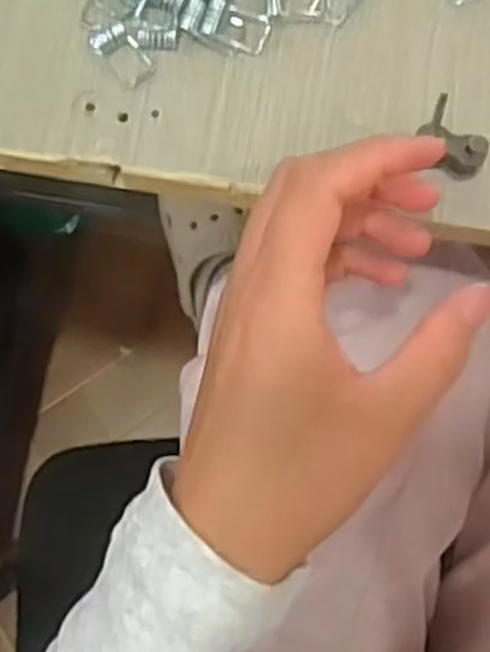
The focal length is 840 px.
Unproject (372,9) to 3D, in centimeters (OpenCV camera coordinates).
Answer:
(4.5, -11.3, 29.4)

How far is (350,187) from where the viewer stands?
228mm

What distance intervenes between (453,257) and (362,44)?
9.9 centimetres

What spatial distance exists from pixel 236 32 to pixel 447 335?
0.132 m

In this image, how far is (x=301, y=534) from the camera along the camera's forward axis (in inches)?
9.12

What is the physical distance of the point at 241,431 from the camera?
0.743 ft

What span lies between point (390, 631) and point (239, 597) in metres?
0.161

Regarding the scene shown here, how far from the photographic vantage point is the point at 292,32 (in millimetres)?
292

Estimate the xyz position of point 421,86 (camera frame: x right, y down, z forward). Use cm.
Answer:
(6.2, -8.4, 29.1)

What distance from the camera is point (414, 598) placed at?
1.204ft

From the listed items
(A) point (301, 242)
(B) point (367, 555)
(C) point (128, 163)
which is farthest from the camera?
(B) point (367, 555)

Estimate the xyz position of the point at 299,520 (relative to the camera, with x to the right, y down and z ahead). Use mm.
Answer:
(15, 51, 229)

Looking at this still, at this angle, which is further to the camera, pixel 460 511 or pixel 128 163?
pixel 460 511

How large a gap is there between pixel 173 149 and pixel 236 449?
0.109 m

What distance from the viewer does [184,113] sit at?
0.285 meters

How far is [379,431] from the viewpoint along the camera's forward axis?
23.2 cm

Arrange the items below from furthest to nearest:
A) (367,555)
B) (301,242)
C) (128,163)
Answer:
(367,555) > (128,163) > (301,242)

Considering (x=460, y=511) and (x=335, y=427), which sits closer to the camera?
(x=335, y=427)

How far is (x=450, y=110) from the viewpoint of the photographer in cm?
28.7

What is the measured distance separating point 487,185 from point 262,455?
0.127 metres

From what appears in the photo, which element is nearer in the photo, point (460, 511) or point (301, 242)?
point (301, 242)

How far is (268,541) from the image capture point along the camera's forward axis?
228 millimetres

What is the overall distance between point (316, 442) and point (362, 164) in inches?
2.99
